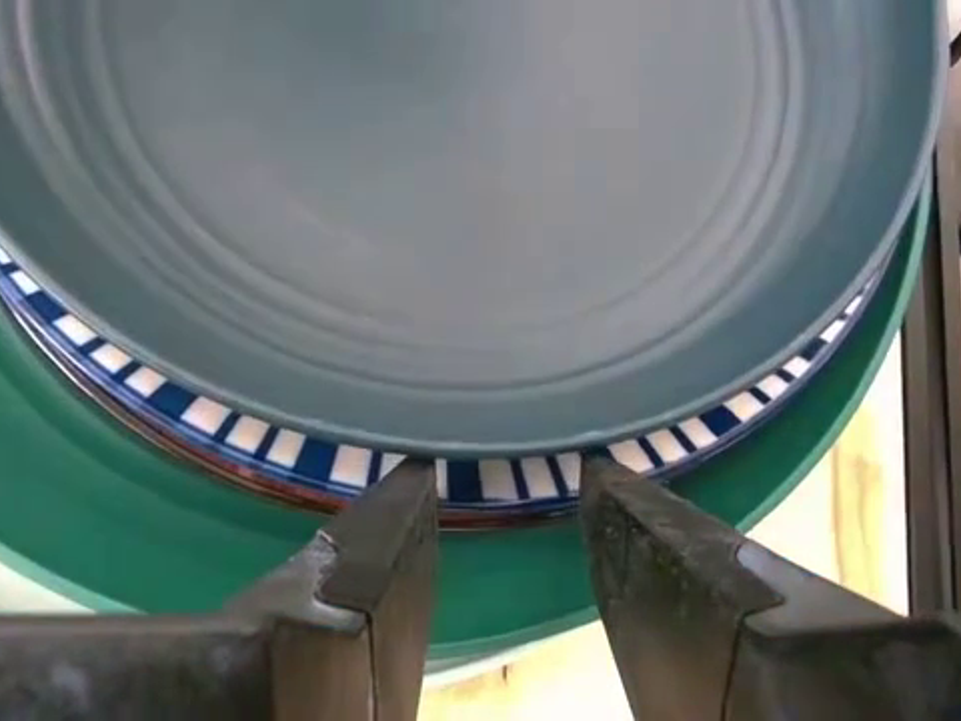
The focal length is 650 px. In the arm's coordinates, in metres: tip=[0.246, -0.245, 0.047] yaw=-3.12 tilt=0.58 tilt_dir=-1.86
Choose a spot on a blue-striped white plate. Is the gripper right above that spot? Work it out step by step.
Blue-striped white plate: at (487, 477)
Spot straight below the gripper: (505, 481)
Error right in the image ≈ -0.003 m
Error up in the image ≈ 0.000 m
Image right, in the arm's axes = (cos(yaw), sin(yaw)) = (cos(-3.12), sin(-3.12)) = (-1.000, -0.022)
Image up, in the arm's axes = (-sin(yaw), cos(yaw)) = (0.022, -1.000)
Move = error right * image right + error up * image up = -0.003 * (-1.000, -0.022) + 0.000 * (0.022, -1.000) = (0.003, 0.000) m
New position = tip + move = (0.246, -0.245) + (0.003, 0.000) = (0.249, -0.245) m
Length of the move = sqrt(0.003^2 + 0.000^2) = 0.003 m
Lined up (within 0.02 m)? 0.003 < 0.02, so yes
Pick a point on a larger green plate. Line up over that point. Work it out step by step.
Larger green plate: at (45, 481)
Spot straight below the gripper: (505, 481)
Error right in the image ≈ -0.083 m
Error up in the image ≈ 0.000 m
Image right, in the arm's axes = (cos(yaw), sin(yaw)) = (cos(-3.12), sin(-3.12)) = (-1.000, -0.022)
Image up, in the arm's axes = (-sin(yaw), cos(yaw)) = (0.022, -1.000)
Move = error right * image right + error up * image up = -0.083 * (-1.000, -0.022) + 0.000 * (0.022, -1.000) = (0.083, 0.002) m
New position = tip + move = (0.246, -0.245) + (0.083, 0.002) = (0.329, -0.243) m
Length of the move = sqrt(0.083^2 + 0.002^2) = 0.083 m
Lined up before moving (within 0.02 m)? 0.083 >= 0.02, so no
